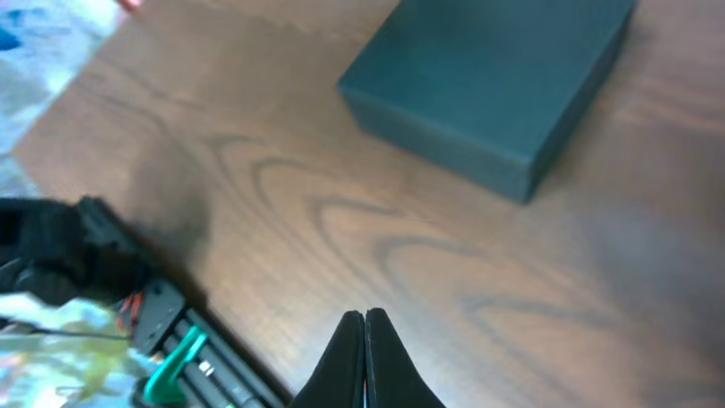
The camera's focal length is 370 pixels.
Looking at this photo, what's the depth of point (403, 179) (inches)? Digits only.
15.5

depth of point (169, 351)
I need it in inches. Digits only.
15.1

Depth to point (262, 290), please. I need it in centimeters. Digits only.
39.9

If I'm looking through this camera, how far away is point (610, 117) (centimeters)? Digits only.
34.3

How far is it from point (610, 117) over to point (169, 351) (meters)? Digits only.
0.498

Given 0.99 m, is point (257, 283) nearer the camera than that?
yes

